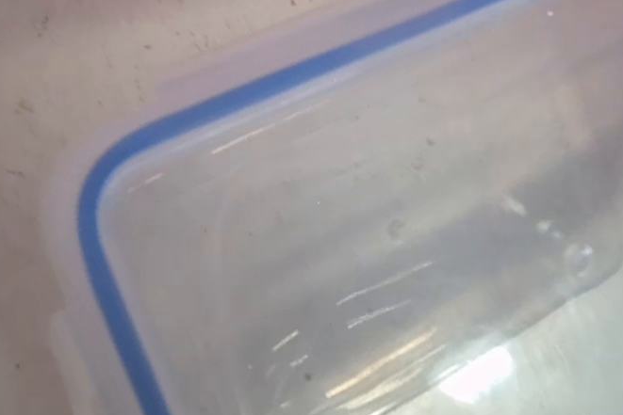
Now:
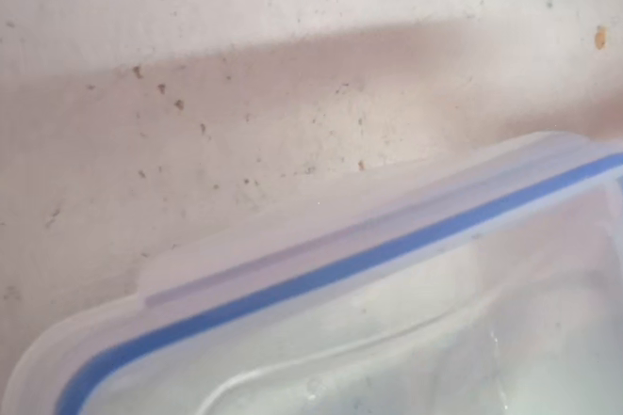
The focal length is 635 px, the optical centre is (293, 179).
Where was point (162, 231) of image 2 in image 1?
[160, 20]
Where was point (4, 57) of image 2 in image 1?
out of view
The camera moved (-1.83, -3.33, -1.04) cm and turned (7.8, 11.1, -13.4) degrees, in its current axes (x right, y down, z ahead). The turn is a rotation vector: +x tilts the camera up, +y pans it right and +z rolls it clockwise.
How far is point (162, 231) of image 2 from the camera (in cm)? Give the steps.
In image 1: (160, 20)
Lens distortion: small, but non-square pixels can throw off triangulation
Depth by eye ≈ 14.1 cm
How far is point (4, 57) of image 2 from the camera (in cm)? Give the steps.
In image 1: out of view, so can't triangulate
Depth by eye ≈ 12.6 cm
